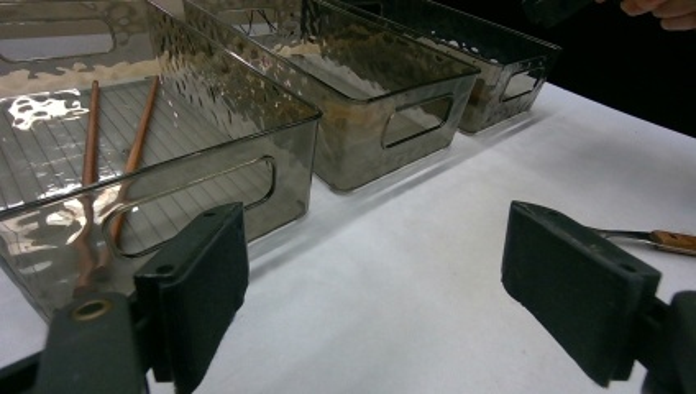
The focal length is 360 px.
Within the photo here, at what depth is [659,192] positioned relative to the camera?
0.341 metres

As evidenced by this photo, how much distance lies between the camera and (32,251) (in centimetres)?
13.0

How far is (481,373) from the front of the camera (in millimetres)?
177

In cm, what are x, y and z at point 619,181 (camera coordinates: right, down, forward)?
(26.8, -1.6, 34.8)

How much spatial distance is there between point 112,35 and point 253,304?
301 millimetres

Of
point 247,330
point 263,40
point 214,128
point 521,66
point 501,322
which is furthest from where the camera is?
point 263,40

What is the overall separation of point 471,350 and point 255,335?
0.367 ft

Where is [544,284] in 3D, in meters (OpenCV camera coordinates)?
(0.047, 0.021, 0.084)

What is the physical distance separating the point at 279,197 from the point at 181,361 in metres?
0.153

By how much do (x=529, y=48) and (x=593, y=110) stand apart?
146 millimetres

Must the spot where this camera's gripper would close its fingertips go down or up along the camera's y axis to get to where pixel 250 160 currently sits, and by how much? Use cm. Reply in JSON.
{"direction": "up", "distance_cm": 2.6}

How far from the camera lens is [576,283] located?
0.074 m

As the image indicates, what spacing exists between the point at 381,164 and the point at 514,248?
0.626 ft

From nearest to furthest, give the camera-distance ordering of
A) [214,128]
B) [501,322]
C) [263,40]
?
[501,322], [214,128], [263,40]

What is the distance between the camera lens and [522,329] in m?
0.201

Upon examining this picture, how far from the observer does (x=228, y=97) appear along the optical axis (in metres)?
0.274

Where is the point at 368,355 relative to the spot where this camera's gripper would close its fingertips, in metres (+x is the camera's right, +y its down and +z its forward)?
(0.001, 0.071, 0.063)

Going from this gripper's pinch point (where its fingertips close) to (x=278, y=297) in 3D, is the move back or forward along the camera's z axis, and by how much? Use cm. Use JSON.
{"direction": "forward", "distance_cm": 8.0}

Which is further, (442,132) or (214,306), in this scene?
(442,132)

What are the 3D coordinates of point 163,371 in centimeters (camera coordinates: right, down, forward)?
(-3.4, 3.3, 6.6)

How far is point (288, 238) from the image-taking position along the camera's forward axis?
0.747 ft

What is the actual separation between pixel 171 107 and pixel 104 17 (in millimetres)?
96

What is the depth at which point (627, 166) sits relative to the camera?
14.64 inches

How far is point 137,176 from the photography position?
0.464 feet

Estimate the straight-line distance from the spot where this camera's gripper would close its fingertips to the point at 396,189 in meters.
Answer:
0.175

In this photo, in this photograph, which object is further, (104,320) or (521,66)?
(521,66)

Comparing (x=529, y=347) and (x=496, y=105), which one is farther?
(x=496, y=105)
